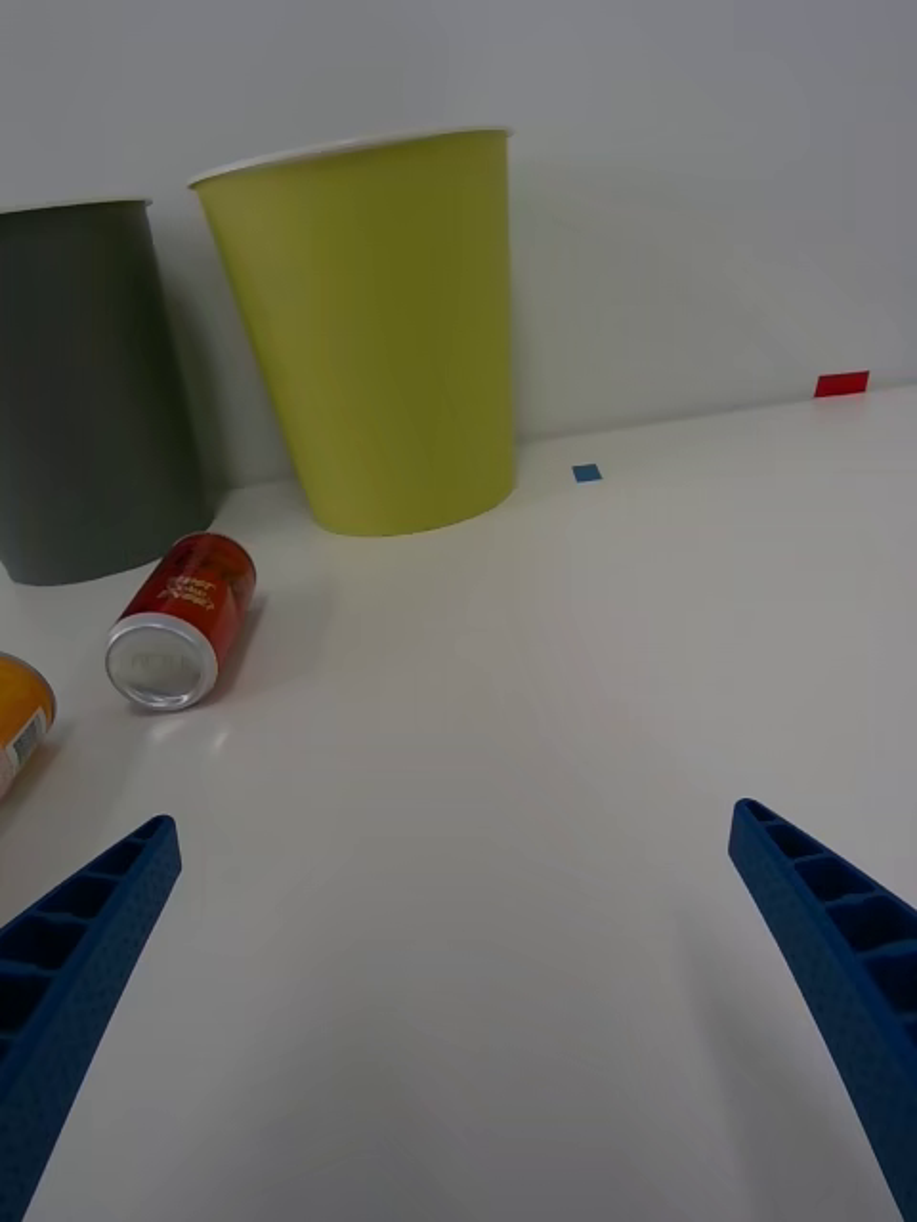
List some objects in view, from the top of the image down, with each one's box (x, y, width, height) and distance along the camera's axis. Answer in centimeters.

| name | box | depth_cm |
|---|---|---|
| yellow-green bin | [189, 128, 325, 407] | 42.5 |
| dark gray bin | [0, 200, 212, 384] | 49.8 |
| red soda can | [105, 533, 151, 177] | 33.7 |

